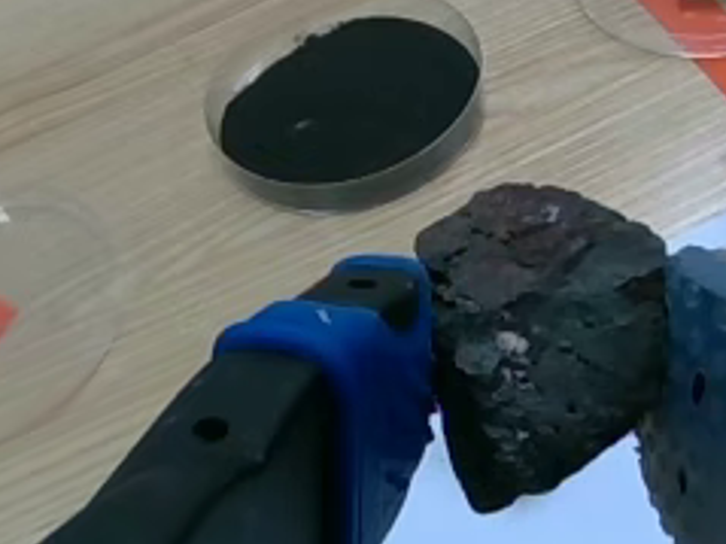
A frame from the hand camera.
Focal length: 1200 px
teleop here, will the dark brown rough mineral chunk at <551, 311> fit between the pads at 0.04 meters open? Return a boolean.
true
